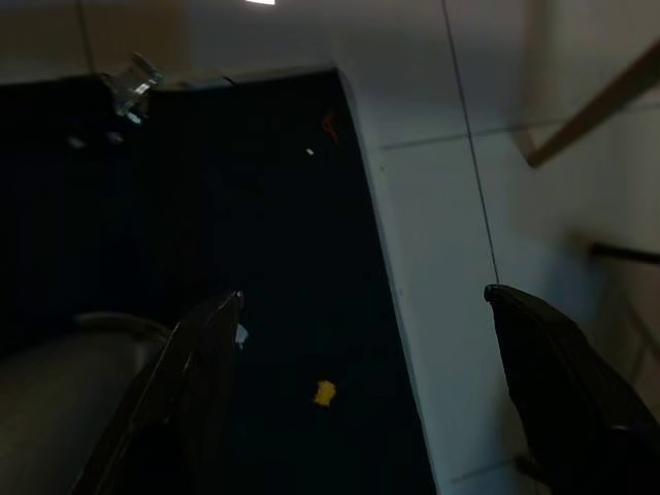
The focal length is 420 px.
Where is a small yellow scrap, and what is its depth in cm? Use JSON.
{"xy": [326, 391], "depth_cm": 61.8}
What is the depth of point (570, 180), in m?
0.79
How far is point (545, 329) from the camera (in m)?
0.08
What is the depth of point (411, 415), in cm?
65.4
